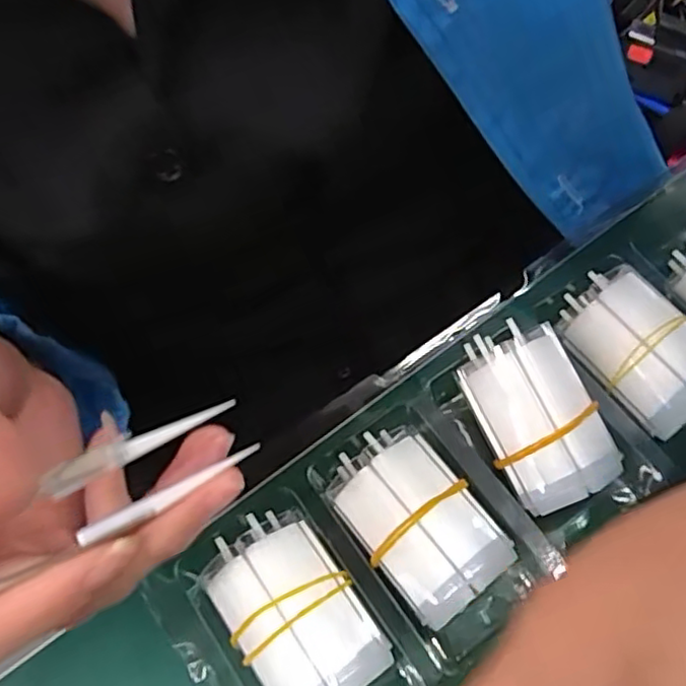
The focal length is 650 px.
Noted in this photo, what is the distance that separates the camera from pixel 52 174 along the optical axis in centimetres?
19.8

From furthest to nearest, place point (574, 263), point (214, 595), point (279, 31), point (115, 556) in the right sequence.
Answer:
point (574, 263) > point (214, 595) > point (279, 31) > point (115, 556)

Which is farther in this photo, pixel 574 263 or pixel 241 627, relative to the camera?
pixel 574 263

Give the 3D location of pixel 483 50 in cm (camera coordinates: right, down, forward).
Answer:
(4.4, -8.9, 20.1)

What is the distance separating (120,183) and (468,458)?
0.462 ft

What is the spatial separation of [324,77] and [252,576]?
0.150m

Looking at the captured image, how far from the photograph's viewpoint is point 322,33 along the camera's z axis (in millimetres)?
184

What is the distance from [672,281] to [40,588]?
9.15 inches

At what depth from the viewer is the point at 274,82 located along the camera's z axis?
0.189 meters

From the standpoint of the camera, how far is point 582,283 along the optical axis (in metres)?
0.250

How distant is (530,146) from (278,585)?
0.178 m

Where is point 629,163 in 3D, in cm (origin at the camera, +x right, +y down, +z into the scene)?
(12.5, -7.8, 27.4)

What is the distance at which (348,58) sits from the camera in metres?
0.188

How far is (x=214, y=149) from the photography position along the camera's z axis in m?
0.196

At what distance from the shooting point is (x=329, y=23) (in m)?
0.183

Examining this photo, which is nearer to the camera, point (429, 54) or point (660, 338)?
point (429, 54)

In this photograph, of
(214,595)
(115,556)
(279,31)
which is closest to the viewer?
(115,556)

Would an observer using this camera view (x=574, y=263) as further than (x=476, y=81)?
Yes

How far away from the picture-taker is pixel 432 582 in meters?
0.199

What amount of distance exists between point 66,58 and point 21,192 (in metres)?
0.039

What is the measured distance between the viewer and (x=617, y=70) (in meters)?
0.227

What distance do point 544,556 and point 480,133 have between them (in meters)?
0.147

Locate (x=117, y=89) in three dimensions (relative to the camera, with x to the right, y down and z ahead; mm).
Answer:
(-62, -70, 193)
